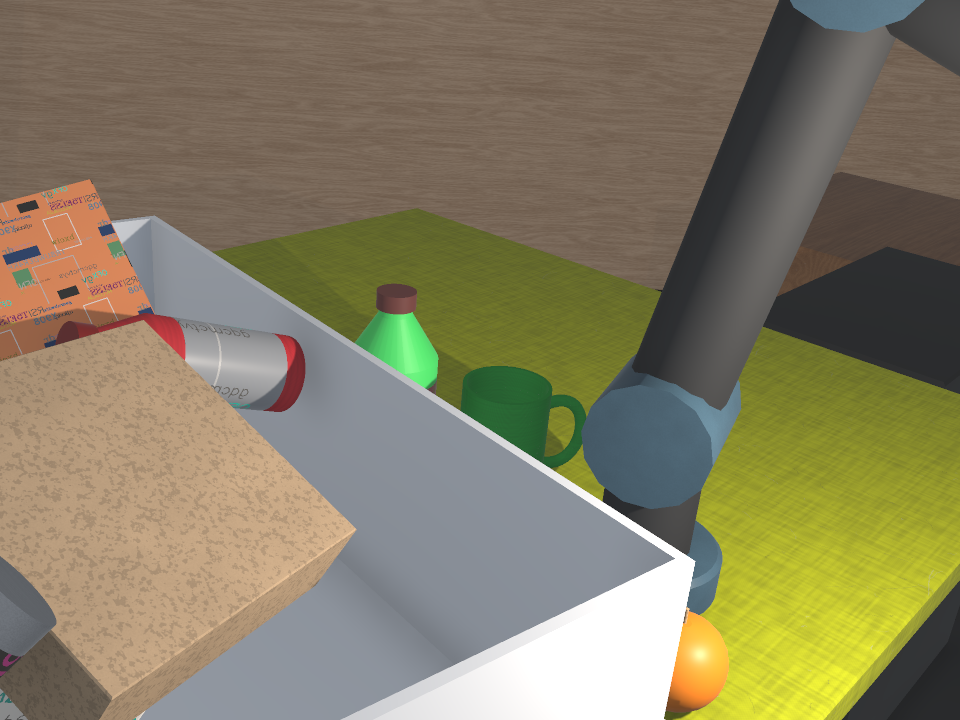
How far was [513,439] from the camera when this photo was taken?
0.80m

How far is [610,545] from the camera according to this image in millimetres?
517

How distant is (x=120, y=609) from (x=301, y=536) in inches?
4.21

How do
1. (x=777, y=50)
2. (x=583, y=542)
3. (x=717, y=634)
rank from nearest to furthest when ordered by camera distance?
(x=583, y=542), (x=777, y=50), (x=717, y=634)

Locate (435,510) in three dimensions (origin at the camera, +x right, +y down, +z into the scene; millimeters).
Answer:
(-27, 92, 634)

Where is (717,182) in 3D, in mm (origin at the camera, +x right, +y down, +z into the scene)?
(140, -105, 613)

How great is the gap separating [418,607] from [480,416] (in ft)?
0.57

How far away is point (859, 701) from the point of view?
155.9 cm

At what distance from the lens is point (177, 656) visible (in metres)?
0.43

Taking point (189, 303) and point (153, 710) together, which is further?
point (189, 303)

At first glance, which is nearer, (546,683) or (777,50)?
(546,683)

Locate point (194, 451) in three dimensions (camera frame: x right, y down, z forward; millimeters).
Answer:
(-142, 45, 517)

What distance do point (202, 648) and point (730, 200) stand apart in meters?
0.38

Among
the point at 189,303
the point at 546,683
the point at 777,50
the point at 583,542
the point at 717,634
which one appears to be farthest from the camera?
the point at 189,303

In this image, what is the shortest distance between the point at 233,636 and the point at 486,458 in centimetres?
17.0

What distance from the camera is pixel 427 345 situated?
782mm

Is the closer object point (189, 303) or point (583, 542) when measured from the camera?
point (583, 542)

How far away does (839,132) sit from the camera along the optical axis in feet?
1.90

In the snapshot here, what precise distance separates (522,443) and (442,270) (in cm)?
57.4

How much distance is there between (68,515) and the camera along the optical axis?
17.58 inches

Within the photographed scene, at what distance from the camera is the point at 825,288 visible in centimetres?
162.1

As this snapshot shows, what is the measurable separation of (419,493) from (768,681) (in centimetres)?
25.5

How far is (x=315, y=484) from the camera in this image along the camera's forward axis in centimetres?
75.0
